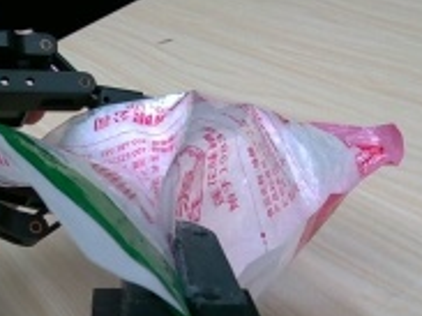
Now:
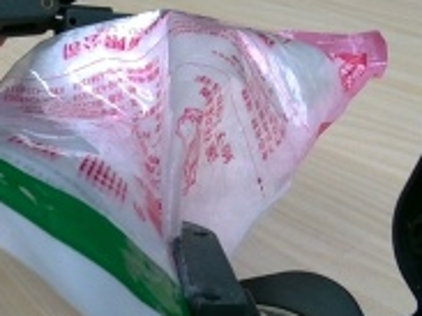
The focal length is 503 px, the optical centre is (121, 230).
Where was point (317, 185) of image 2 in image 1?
[363, 219]
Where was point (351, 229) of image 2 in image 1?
[400, 270]
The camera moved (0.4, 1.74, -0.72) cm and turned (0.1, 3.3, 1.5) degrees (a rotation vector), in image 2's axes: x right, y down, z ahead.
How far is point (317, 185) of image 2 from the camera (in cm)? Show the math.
Same point in image 1: (363, 219)
Lens distortion: small
With the camera's turn undone = (363, 219) rotated by (-0.1, -3.3, -1.5) degrees = (328, 214)
Shift in y = 214 − 185 = 29 px
Pixels from centre = 214 − 230 = -16 px
Depth = (focal length × move down − pixels from centre × move ahead) ÷ shift = (503 × 1.74 − (-16) × (-0.72)) ÷ 29 = (875.22 − 11.52) ÷ 29 = 863.7 ÷ 29 = 29.8 cm
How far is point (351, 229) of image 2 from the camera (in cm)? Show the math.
Same point in image 1: (400, 270)
Lens distortion: small
With the camera's turn undone = (400, 270) rotated by (-0.1, -3.3, -1.5) degrees = (364, 263)
Shift in y = 263 − 229 = 34 px
Pixels from centre = 263 − 230 = 33 px
Depth = (focal length × move down − pixels from centre × move ahead) ÷ shift = (503 × 1.74 − 33 × (-0.72)) ÷ 34 = (875.22 − (-23.76)) ÷ 34 = 898.98 ÷ 34 = 26.4 cm
